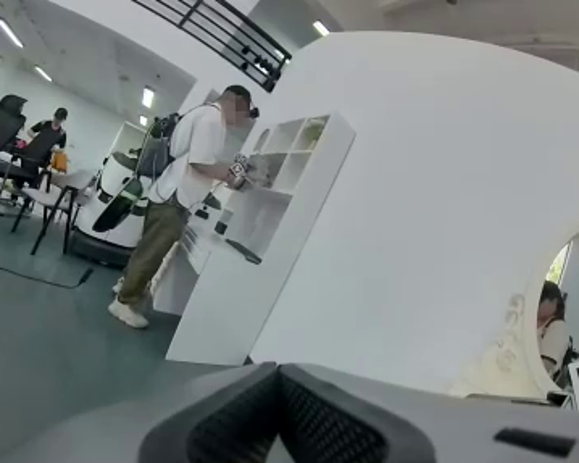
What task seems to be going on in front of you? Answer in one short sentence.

Someone in a white T-shirt seems to be reaching into a white shelf unit to handle items.

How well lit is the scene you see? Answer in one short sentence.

The room is brightly lit, with ceiling lights on.

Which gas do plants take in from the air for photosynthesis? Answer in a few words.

Carbon dioxide

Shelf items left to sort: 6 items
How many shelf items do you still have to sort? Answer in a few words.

6 items

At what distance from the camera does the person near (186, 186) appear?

1.29 meters.

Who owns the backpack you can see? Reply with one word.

Unknown

